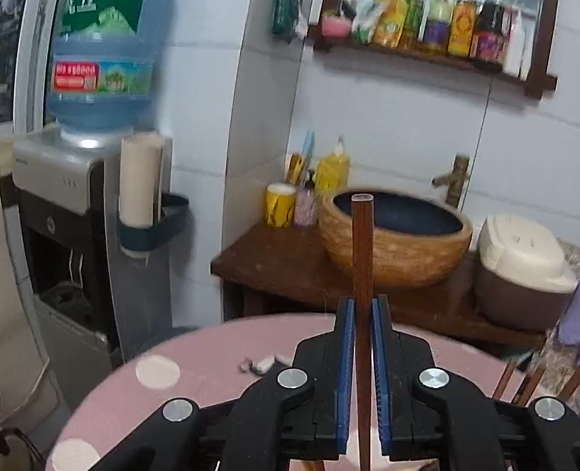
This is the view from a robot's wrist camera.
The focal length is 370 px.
Which is closer: the point at <256, 197>, the dark wooden chopstick at <362, 266>?
Answer:
The dark wooden chopstick at <362, 266> is closer to the camera.
Which is closer: the point at <78, 221>, the point at <490, 419>?
Answer:
The point at <490, 419> is closer to the camera.
Which is closer: the point at <350, 265>, the point at <314, 16>?
Answer:
The point at <350, 265> is closer to the camera.
Which is closer: the point at <126, 18>, the point at <399, 159>?
Answer:
The point at <126, 18> is closer to the camera.
If I drew a straight line from the point at <350, 265> to the dark wooden chopstick at <362, 266>, how long would it be? [inches]
Answer:
I get 28.6 inches.
